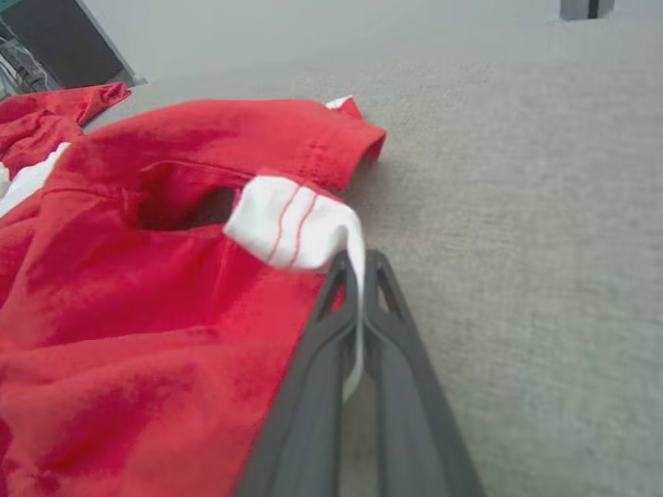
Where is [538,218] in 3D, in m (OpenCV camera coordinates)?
(0.077, -0.011, 0.138)

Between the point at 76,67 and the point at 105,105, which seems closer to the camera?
the point at 105,105

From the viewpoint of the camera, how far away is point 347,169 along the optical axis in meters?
0.160

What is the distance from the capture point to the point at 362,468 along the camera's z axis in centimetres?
11.0

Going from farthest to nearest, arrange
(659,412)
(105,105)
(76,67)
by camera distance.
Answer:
(76,67)
(105,105)
(659,412)

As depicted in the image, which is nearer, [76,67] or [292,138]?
[292,138]

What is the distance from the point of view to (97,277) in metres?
0.156

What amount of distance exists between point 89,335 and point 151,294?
0.99 inches

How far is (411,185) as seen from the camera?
6.82 inches

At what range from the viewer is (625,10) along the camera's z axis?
1.402 feet

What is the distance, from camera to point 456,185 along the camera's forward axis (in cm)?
16.4

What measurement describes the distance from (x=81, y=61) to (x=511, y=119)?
7.263 feet

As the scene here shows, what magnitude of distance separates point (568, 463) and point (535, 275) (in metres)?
0.056

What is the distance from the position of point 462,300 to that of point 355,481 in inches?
2.51

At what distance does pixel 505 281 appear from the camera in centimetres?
12.7

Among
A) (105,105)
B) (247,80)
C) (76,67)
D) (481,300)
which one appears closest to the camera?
(481,300)

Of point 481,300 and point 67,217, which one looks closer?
point 481,300

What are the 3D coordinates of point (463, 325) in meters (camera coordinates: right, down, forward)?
(0.043, 0.025, 0.123)

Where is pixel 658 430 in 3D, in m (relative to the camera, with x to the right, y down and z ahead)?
(0.080, 0.045, 0.088)

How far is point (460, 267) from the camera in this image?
0.137m

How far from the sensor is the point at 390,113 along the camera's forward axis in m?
0.223

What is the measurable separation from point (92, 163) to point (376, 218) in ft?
0.404

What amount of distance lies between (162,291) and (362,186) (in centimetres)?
9.7
